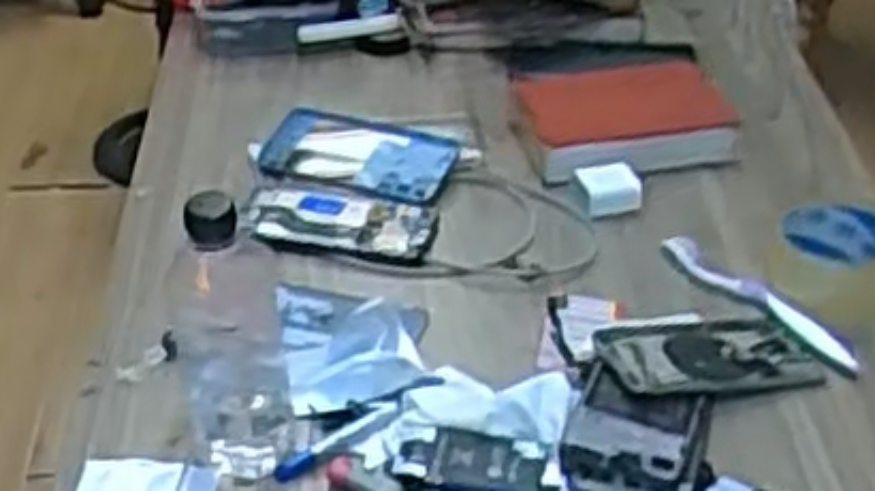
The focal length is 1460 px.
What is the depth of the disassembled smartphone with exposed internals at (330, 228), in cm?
112.3
